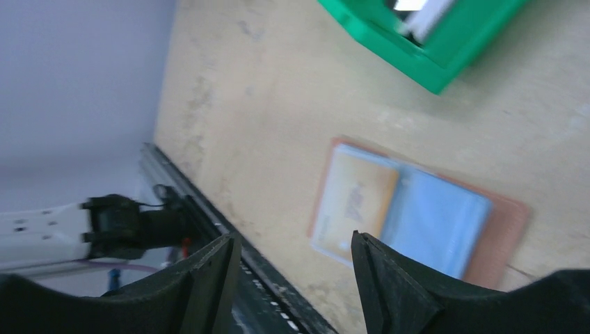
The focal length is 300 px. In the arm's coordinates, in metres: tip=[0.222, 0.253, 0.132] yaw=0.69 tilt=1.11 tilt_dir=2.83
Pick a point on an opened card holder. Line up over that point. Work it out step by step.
Opened card holder: at (504, 232)
Where the gripper would land: (406, 210)
Offset right in the picture ≈ 0.059 m
Offset up in the picture ≈ -0.010 m
Picture right, in the arm's axes = (cos(yaw), sin(yaw)) = (cos(0.69), sin(0.69)) = (0.771, 0.637)
Picture up, in the arm's axes = (-sin(yaw), cos(yaw)) = (-0.637, 0.771)
Move = offset right × picture right + offset up × picture up = 0.059 × (0.771, 0.637) + (-0.010) × (-0.637, 0.771) = (0.052, 0.030) m
Target = tip + move = (0.222, 0.253) + (0.052, 0.030) = (0.274, 0.283) m
Distance to move = √(0.052² + 0.030²) = 0.060 m
Already lined up (within 0.02 m)? 0.060 ≥ 0.02, so no
